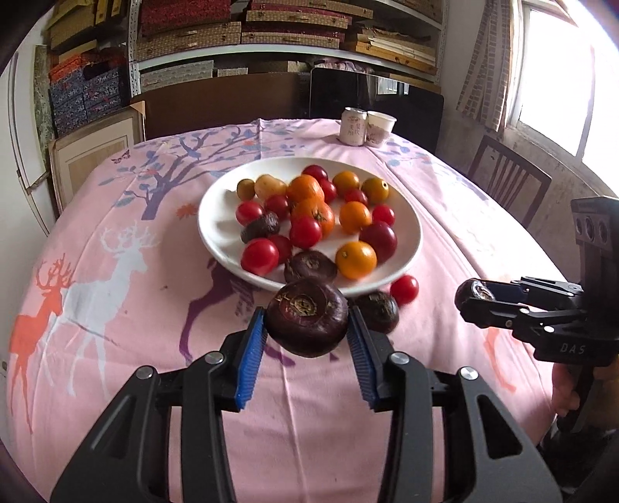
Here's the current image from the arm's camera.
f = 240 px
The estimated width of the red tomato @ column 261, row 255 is three centimetres.
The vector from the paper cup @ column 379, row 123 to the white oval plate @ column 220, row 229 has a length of forty-seven centimetres.
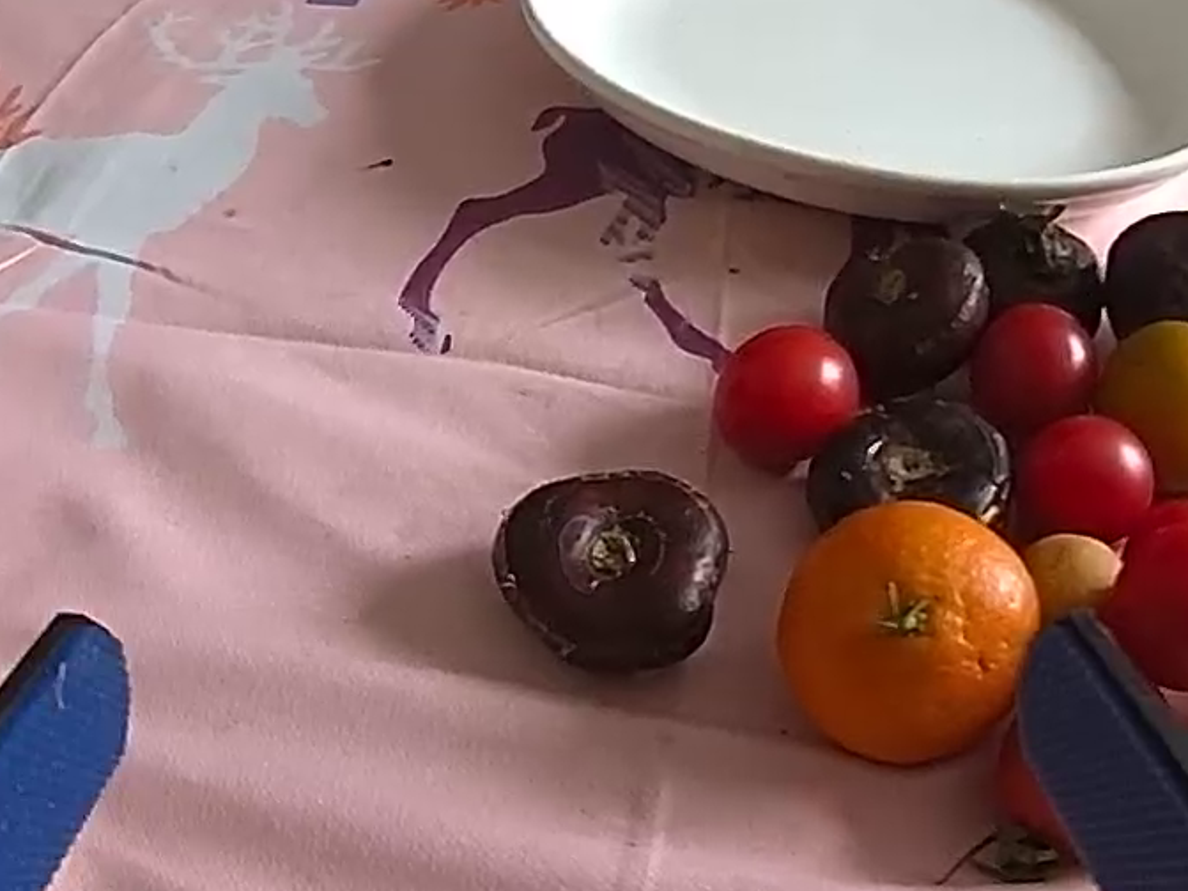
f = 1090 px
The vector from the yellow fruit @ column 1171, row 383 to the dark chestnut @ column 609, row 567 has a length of thirteen centimetres.
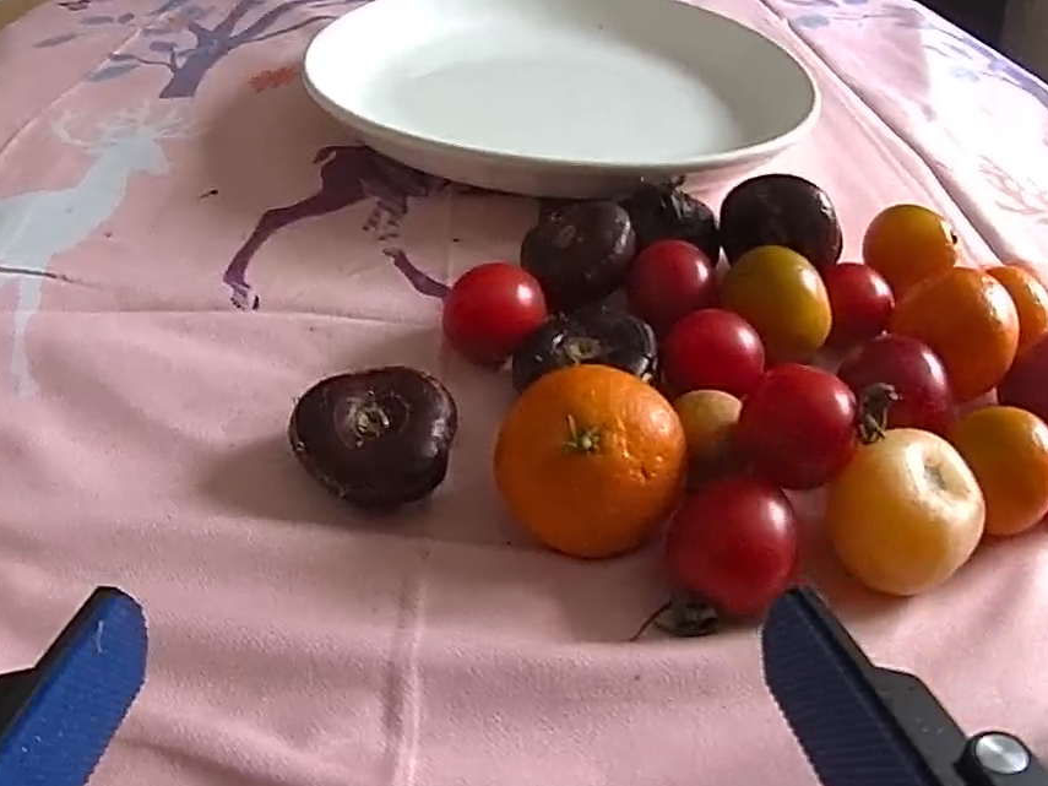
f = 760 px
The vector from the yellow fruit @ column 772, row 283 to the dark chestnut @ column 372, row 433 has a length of thirteen centimetres.
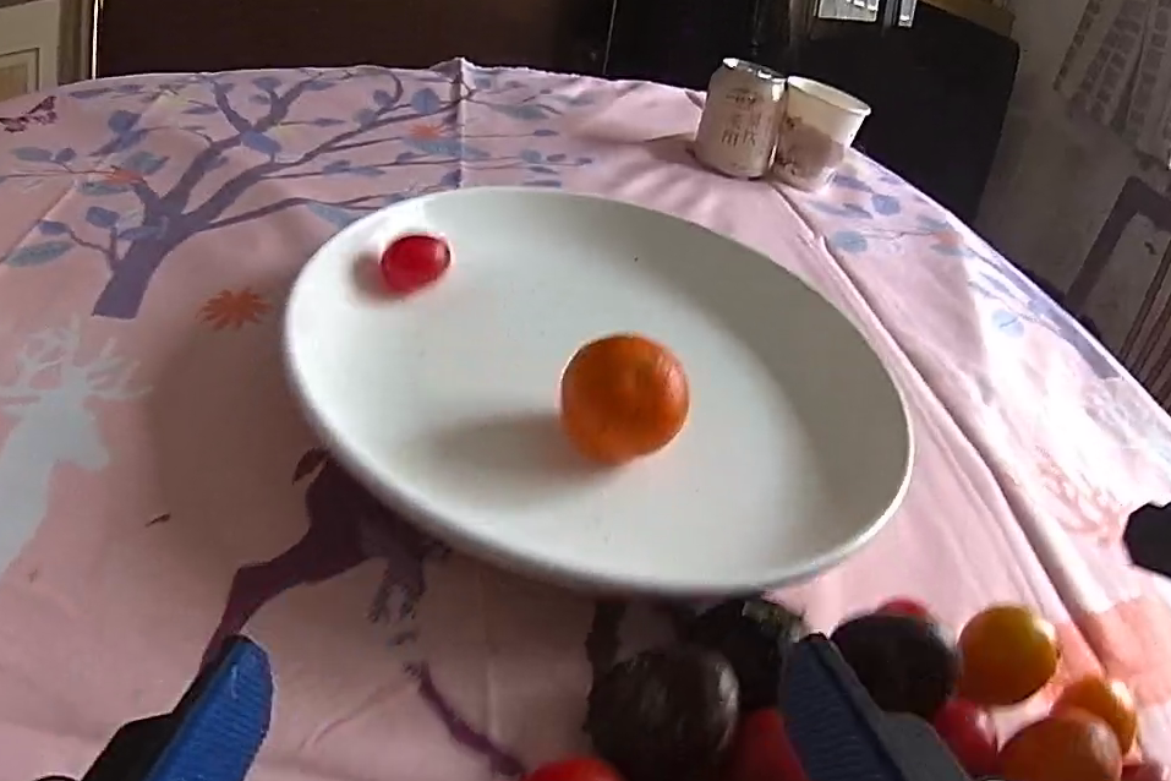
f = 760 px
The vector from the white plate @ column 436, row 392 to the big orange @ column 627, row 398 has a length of eight centimetres.
